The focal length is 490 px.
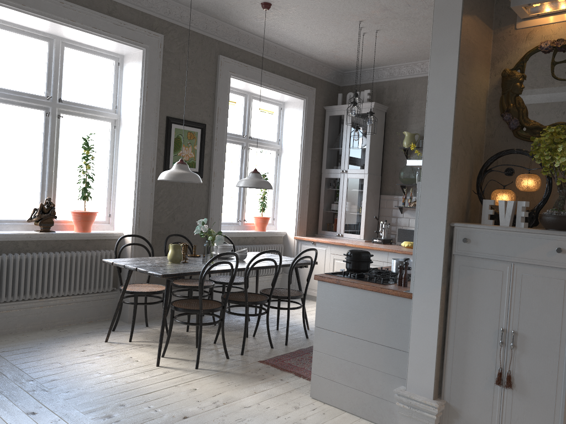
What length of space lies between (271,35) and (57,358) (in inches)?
162

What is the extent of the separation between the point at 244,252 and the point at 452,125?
267cm

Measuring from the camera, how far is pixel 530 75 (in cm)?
289

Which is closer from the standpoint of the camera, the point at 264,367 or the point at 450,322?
the point at 450,322

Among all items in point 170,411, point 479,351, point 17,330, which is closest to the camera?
point 479,351

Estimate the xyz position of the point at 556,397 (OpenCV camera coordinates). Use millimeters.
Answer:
(1229, 906, 2385)

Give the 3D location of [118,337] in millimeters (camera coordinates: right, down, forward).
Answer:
(-1690, 1145, 4457)

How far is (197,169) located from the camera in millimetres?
5525

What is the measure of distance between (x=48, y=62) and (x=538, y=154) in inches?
171

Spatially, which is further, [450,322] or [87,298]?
[87,298]

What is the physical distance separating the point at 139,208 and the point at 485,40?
3.58 meters

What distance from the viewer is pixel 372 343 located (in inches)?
121

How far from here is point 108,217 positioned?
5.19m

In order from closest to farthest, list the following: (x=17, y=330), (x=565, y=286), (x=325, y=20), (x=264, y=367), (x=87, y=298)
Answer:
(x=565, y=286) < (x=264, y=367) < (x=17, y=330) < (x=87, y=298) < (x=325, y=20)

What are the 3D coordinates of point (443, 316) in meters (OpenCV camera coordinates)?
(0.78, 0.59, 2.76)

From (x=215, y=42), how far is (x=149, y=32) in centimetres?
88

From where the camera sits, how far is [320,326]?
132 inches

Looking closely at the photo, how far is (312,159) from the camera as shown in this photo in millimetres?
7084

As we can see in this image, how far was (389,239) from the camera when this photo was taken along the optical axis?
258 inches

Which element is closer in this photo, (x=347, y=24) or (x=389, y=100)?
(x=347, y=24)

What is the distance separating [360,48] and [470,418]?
4.67 metres

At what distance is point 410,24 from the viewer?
204 inches

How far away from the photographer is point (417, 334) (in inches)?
111
